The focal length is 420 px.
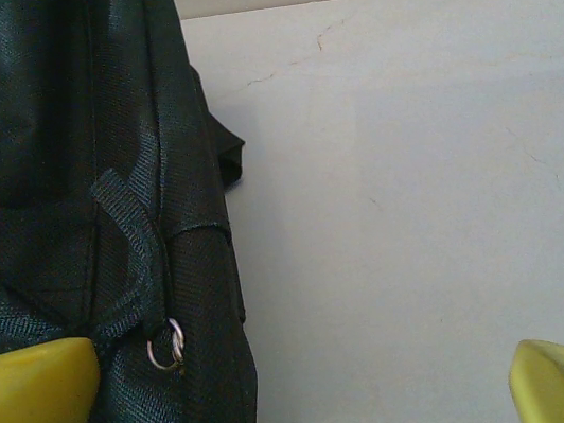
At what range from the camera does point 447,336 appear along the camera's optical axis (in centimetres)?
16.4

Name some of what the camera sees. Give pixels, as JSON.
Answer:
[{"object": "zipper ring", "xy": [168, 348]}]

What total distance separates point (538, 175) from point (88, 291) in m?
0.211

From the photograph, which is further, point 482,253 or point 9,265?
point 482,253

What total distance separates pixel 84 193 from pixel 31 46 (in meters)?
0.064

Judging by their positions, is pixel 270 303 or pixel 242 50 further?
pixel 242 50

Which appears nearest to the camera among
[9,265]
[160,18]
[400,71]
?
[9,265]

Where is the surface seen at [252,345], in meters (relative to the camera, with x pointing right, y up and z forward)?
(-0.012, -0.056, 0.175)

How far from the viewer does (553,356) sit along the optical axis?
7.9cm

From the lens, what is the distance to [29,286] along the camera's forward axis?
124 mm

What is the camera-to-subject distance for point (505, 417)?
142 millimetres

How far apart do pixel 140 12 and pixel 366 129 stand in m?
0.137

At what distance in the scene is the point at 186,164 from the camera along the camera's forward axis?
0.428ft

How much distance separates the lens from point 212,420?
0.303 ft

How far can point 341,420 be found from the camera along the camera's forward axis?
0.494 feet

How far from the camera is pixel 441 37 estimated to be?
30.5cm

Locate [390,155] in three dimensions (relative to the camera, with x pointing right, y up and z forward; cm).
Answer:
(6.2, 3.2, 23.4)

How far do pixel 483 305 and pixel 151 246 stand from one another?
0.444 feet
